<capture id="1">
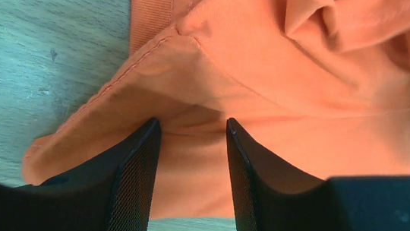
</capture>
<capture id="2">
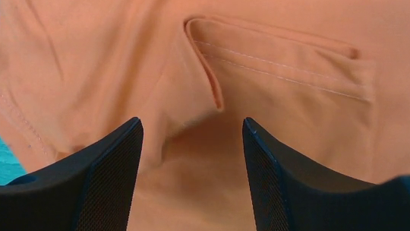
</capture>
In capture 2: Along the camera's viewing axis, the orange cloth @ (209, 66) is 16.7 centimetres out.
